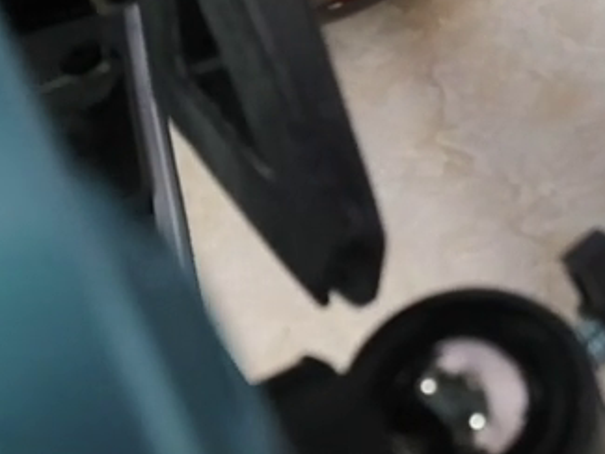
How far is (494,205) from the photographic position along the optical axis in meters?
0.360

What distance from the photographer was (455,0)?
434 millimetres

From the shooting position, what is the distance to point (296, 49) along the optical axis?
0.343 ft

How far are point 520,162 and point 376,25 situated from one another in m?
0.116

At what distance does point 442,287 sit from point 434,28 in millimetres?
139

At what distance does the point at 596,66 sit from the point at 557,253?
91mm

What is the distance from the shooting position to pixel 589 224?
0.340 m

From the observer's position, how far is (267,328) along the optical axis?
369 mm

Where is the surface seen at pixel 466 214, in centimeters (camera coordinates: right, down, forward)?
(6.3, -0.5, 36.3)

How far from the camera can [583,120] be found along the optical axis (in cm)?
36.7

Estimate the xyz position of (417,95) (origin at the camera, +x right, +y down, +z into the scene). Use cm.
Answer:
(5.0, -5.7, 40.9)

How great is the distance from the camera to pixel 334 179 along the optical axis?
0.103 m

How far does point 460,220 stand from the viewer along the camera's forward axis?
36.3cm

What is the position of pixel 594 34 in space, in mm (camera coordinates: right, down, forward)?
(124, -82, 389)

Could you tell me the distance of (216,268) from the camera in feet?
1.302
